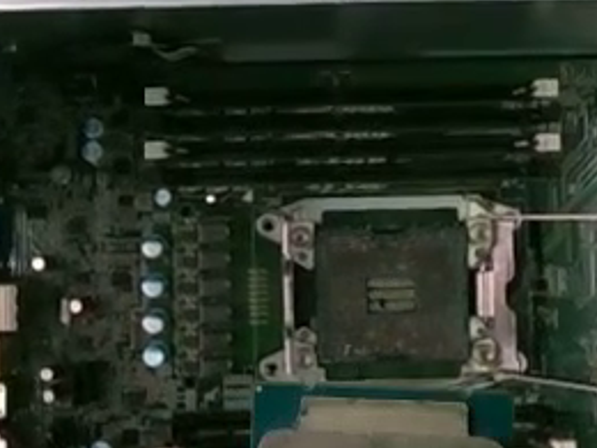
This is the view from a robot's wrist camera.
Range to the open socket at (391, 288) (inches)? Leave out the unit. 14.0
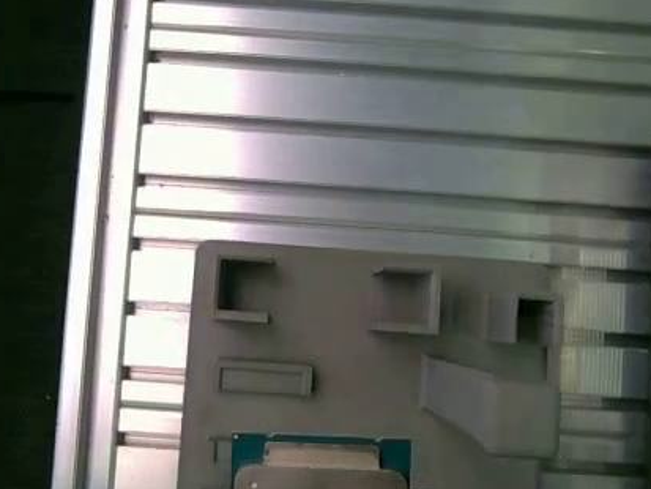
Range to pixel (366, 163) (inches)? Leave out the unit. 15.7
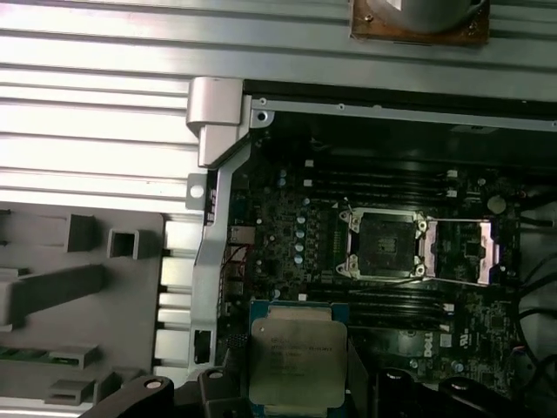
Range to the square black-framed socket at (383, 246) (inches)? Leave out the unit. 14.2
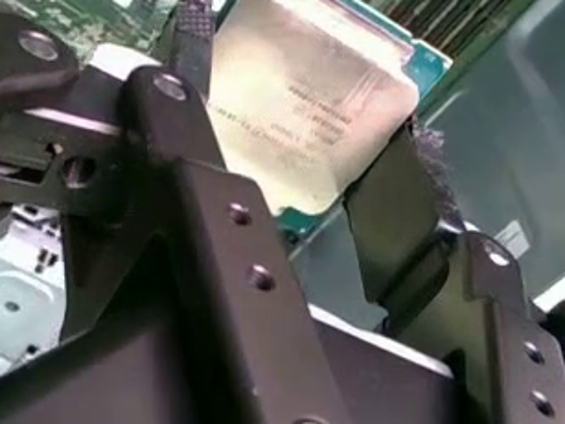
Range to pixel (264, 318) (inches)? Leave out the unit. 2.9
